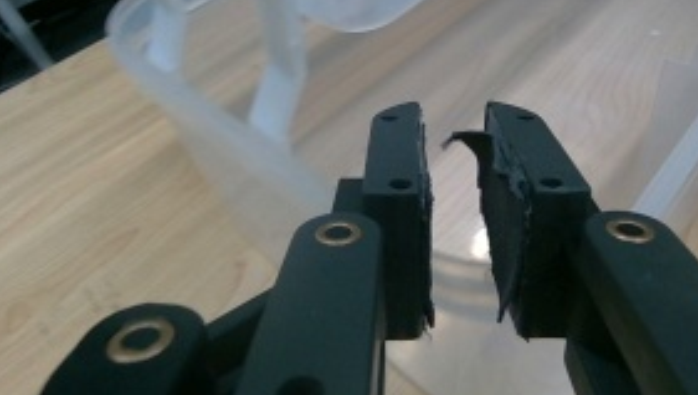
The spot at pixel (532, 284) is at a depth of 0.086 m.
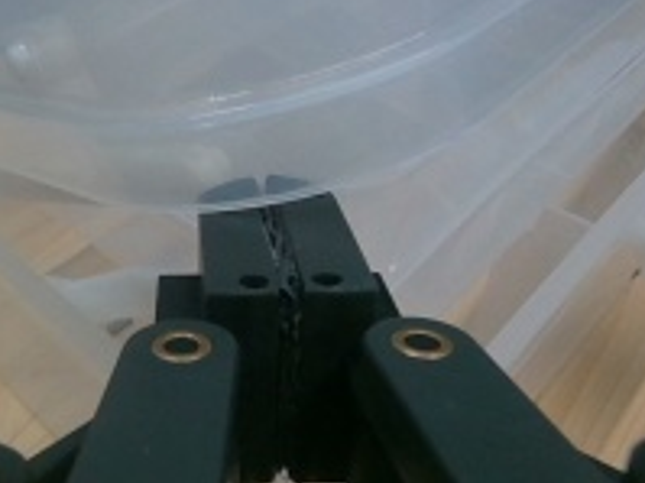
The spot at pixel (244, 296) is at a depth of 0.084 m.
